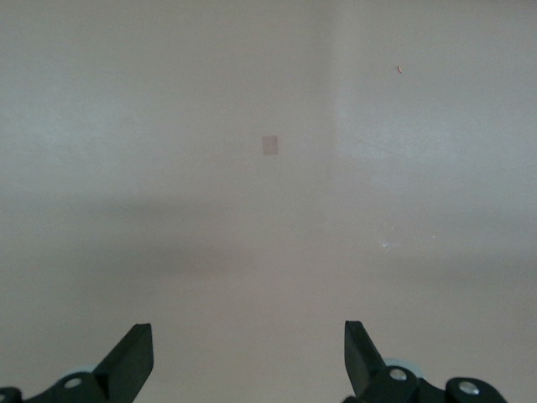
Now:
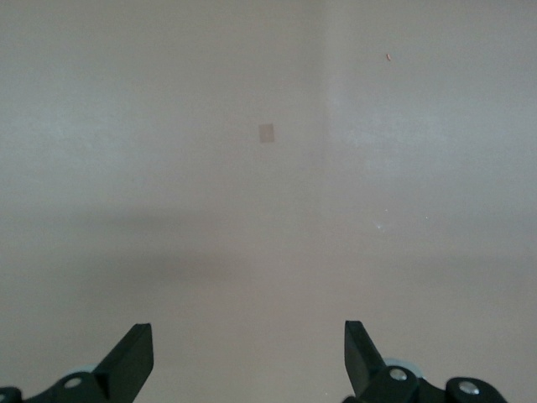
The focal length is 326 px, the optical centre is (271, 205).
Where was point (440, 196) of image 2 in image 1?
[449, 214]
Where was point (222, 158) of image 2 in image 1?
[223, 170]
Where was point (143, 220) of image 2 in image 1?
[140, 232]
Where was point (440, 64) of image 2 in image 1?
[452, 78]
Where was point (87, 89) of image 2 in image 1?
[84, 94]
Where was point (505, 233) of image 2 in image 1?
[514, 255]
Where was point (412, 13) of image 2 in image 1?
[425, 24]
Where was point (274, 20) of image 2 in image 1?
[281, 27]
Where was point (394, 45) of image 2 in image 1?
[406, 57]
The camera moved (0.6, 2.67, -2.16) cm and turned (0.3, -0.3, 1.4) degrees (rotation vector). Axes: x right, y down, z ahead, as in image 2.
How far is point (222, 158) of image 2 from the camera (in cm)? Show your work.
Same point in image 1: (223, 170)
Lens distortion: small
Corrected for the turn = (223, 170) rotated by (-0.3, 0.3, -1.4) degrees = (224, 173)
Shift in y = 173 − 158 = 15 px
Pixels from centre = 173 − 205 = -32 px
Depth = (focal length × move down − pixels from centre × move ahead) / shift = (326 × 2.67 − (-32) × (-2.16)) / 15 = (870.42 − 69.12) / 15 = 801.3 / 15 = 53.4 cm
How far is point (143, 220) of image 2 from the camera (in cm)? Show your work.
Same point in image 1: (140, 232)
Lens distortion: small
Corrected for the turn = (140, 232) rotated by (-0.3, 0.3, -1.4) degrees = (143, 237)
Shift in y = 237 − 220 = 17 px
Pixels from centre = 237 − 205 = 32 px
Depth = (focal length × move down − pixels from centre × move ahead) / shift = (326 × 2.67 − 32 × (-2.16)) / 17 = (870.42 − (-69.12)) / 17 = 939.54 / 17 = 55.3 cm
